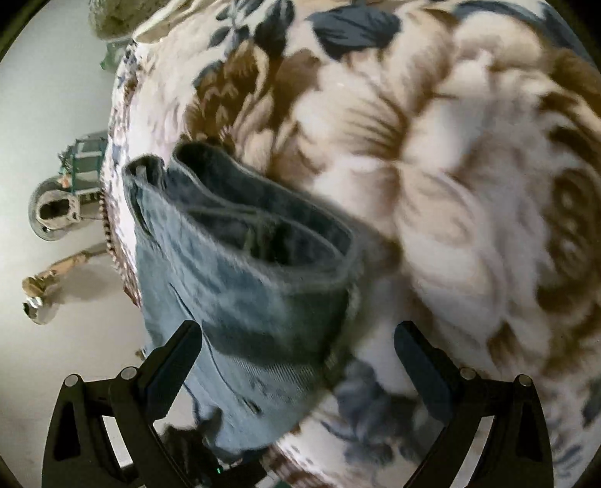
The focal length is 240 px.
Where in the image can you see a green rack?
(88, 156)

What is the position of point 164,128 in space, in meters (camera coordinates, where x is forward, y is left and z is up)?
(0.179, 0.128, 0.112)

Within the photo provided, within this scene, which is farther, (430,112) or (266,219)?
(266,219)

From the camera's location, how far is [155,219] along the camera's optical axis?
0.119m

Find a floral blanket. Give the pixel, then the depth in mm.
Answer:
(434, 167), 70 mm

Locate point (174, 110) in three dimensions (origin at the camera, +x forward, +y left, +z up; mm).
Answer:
(164, 110, 120)

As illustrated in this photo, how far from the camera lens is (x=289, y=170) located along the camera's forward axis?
109 millimetres

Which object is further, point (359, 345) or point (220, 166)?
point (220, 166)

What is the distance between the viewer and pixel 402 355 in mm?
86

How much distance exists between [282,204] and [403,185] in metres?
0.055

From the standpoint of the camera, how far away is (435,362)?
6.5 centimetres

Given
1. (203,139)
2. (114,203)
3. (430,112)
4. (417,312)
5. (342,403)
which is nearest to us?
(430,112)

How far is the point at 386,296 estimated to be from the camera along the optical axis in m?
0.095

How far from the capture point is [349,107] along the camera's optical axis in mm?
83

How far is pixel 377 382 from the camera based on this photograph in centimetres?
10.4

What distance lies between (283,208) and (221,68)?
113 millimetres

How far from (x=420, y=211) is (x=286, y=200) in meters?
0.058

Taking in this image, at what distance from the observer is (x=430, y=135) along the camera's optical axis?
0.067 metres

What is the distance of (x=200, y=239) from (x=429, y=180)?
9.1 cm
